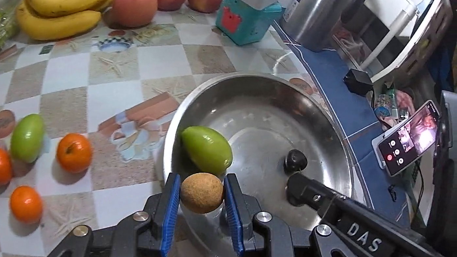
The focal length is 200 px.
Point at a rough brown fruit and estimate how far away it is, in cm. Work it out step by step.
Location: (202, 192)
Edges: (202, 172), (202, 214)
Size in the image = 214 - 172 = 42 px
Real size ≈ 2.5 cm
Distance = focal length * real size / size in the image = 200 * 2.5 / 42 = 11.9 cm
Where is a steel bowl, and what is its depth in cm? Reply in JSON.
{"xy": [261, 85], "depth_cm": 24.5}
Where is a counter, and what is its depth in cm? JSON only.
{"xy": [72, 78], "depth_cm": 21.2}
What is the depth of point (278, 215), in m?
0.19
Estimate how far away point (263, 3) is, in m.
0.23
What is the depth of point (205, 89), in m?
0.21
